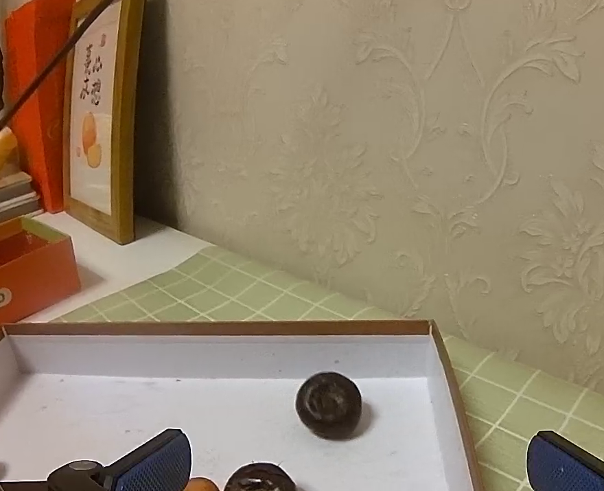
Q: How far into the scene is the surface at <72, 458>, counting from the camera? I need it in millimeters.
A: 279 mm.
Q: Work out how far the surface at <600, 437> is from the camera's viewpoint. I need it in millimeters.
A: 263 mm.
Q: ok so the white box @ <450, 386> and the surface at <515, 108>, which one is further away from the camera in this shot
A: The surface at <515, 108>.
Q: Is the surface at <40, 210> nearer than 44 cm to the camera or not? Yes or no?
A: No.
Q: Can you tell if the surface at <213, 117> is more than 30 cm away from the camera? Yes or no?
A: Yes.
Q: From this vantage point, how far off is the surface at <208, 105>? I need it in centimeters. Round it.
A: 57 cm.
